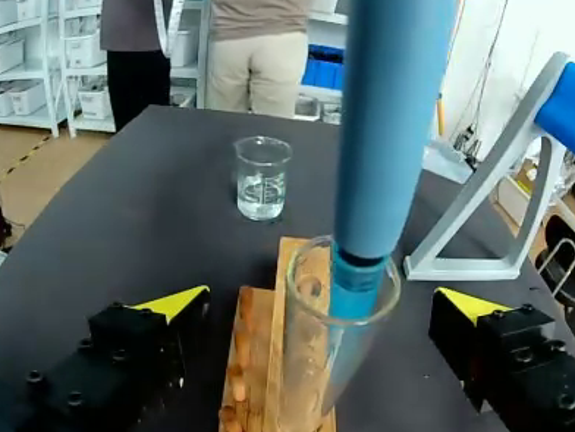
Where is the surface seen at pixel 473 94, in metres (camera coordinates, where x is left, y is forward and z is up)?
(-1.490, 2.037, 0.961)

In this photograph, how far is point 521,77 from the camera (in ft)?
6.126

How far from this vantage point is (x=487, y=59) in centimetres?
180.4

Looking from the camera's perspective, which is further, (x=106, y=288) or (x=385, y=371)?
(x=106, y=288)

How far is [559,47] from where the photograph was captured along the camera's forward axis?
1.606 meters

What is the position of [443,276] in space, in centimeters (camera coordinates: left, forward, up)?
(-17.5, 31.6, -7.3)

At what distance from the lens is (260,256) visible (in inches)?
13.08

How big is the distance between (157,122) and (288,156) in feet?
1.170

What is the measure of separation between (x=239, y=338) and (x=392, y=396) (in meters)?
0.133

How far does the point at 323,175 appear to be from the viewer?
0.471 m

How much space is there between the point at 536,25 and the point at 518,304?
8.885 feet

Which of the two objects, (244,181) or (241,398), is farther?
(244,181)

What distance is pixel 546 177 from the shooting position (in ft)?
0.741

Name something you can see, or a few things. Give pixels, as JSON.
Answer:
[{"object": "glass tube", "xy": [307, 362]}, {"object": "blue pipette", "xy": [393, 62]}]

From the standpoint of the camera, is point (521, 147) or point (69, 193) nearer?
point (521, 147)

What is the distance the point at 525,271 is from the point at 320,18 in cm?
151.8

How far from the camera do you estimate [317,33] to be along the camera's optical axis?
187.7cm

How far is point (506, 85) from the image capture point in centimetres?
194.0
